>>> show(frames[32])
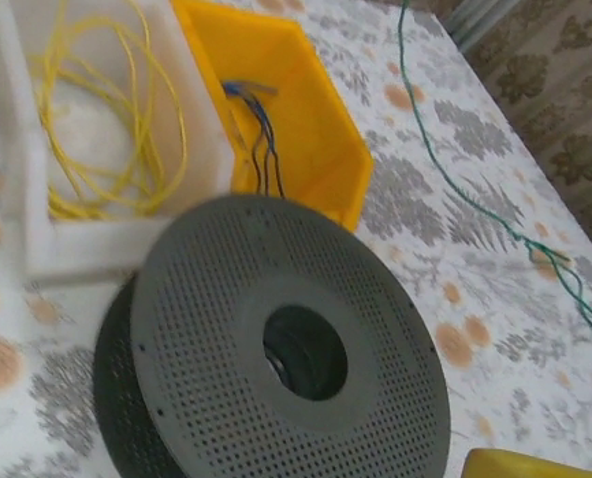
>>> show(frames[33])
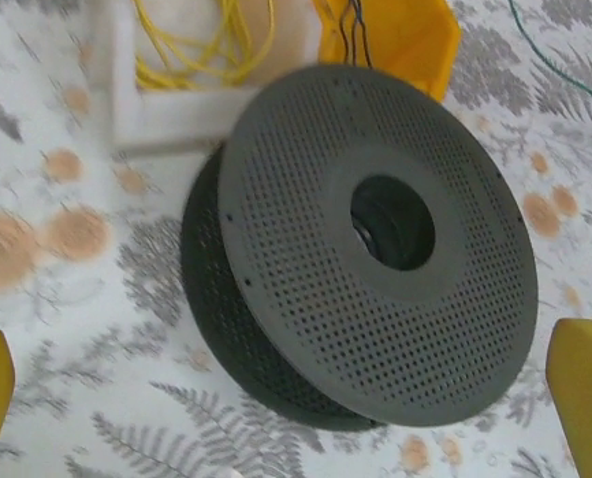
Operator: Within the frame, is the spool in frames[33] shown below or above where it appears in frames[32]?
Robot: above
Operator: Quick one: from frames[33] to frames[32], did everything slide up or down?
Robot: down
